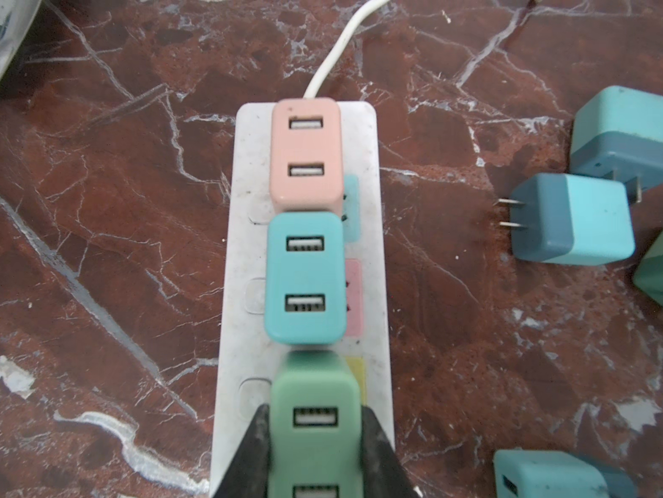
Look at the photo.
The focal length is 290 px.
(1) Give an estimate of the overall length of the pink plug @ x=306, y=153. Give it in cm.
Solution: Approx. 4.1 cm.
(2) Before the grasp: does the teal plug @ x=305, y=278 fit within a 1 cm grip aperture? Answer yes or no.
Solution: No.
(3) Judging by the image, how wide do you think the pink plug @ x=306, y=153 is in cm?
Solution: Approx. 2.5 cm.
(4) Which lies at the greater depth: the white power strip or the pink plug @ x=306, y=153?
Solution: The white power strip.
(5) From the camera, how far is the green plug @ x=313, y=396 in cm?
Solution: Approx. 7.8 cm.
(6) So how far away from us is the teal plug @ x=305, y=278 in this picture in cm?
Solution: Approx. 9.0 cm.
